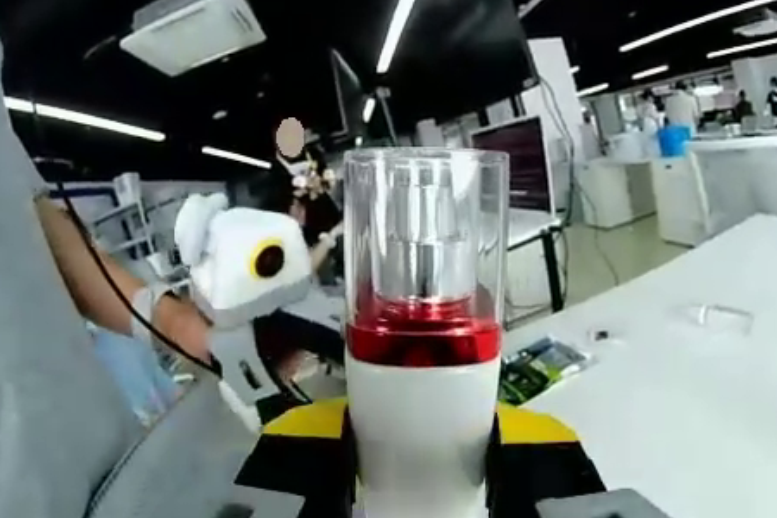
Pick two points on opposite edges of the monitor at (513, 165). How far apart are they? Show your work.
Actual span ≈ 21.9 cm
Endpoints: (503, 122), (524, 208)
Span in pixels = √((524 - 503)² + (208 - 122)²) = 89 px
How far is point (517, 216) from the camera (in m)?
0.849
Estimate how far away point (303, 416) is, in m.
0.085
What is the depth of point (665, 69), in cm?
467.8
